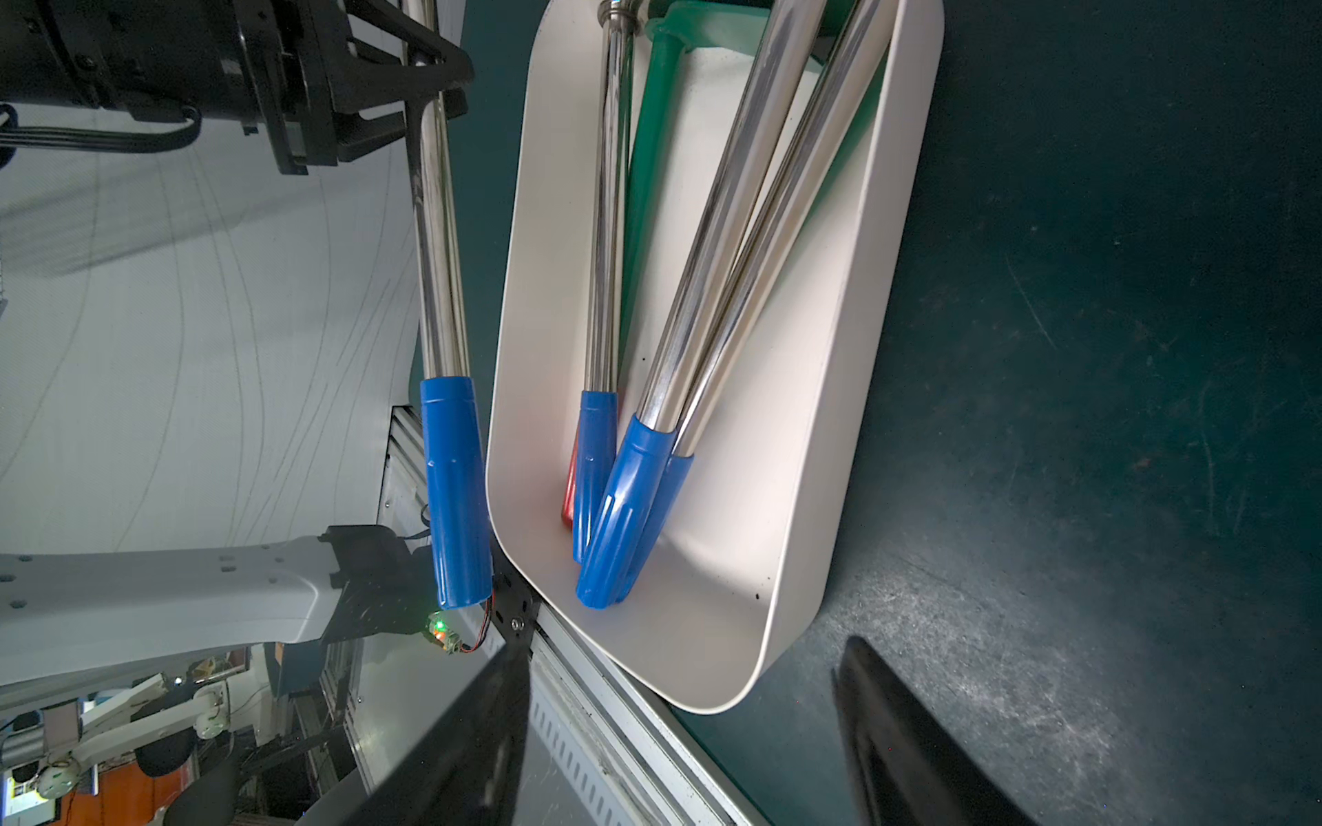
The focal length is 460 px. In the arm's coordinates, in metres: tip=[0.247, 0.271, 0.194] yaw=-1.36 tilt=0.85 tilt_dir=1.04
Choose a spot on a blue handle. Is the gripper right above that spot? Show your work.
Blue handle: at (452, 388)
Spot straight below the gripper: (910, 532)
Gap right in the picture ≈ -0.163 m
Gap up in the picture ≈ 0.066 m
Picture right, in the arm's axes = (cos(yaw), sin(yaw)) = (cos(-1.36), sin(-1.36)) = (0.209, -0.978)
Picture up, in the arm's axes = (-sin(yaw), cos(yaw)) = (0.978, 0.209)
Move = gap right · picture right + gap up · picture up = -0.163 · (0.209, -0.978) + 0.066 · (0.978, 0.209) = (0.030, 0.173) m
New position = tip + move = (0.247, 0.271) + (0.030, 0.173) = (0.277, 0.444) m
Length of the move = √(0.030² + 0.173²) = 0.176 m
Lined up (within 0.02 m)? 0.176 ≥ 0.02, so no
